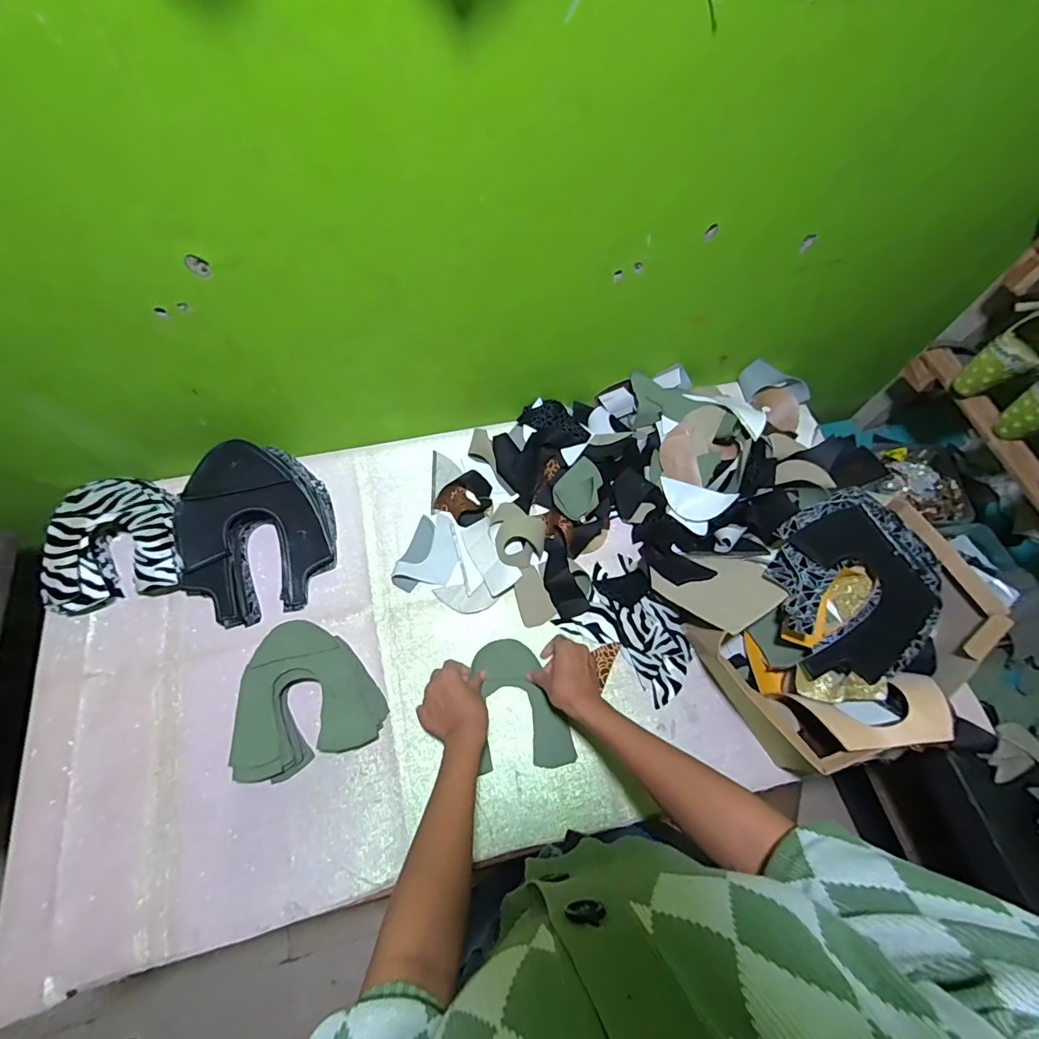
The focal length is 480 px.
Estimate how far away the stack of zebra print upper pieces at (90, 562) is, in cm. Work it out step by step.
Edges: (41, 563), (181, 563)
Physical span ≈ 19.1 cm
Apparent span = 181 - 41 = 140 px
Depth = focal length · physical span / apparent span = 480 · 19.1 / 140 = 65.5 cm
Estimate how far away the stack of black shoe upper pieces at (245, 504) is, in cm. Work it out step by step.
Edges: (247, 441), (247, 627)
Physical span ≈ 25.8 cm
Apparent span = 627 - 441 = 186 px
Depth = focal length · physical span / apparent span = 480 · 25.8 / 186 = 66.6 cm
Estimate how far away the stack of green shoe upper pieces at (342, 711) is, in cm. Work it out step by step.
Edges: (288, 621), (288, 778)
Physical span ≈ 19.9 cm
Apparent span = 778 - 621 = 157 px
Depth = focal length · physical span / apparent span = 480 · 19.9 / 157 = 60.8 cm
